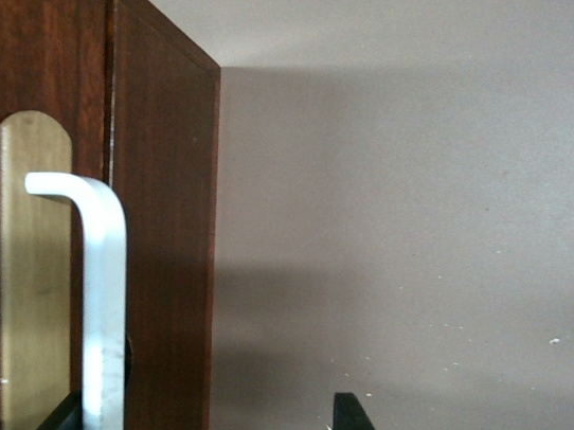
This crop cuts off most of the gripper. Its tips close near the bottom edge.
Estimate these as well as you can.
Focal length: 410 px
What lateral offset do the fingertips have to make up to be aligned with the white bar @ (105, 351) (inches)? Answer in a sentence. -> Compared with the fingertips, the white bar @ (105, 351) sits off to the side by 1.3 in to the left.
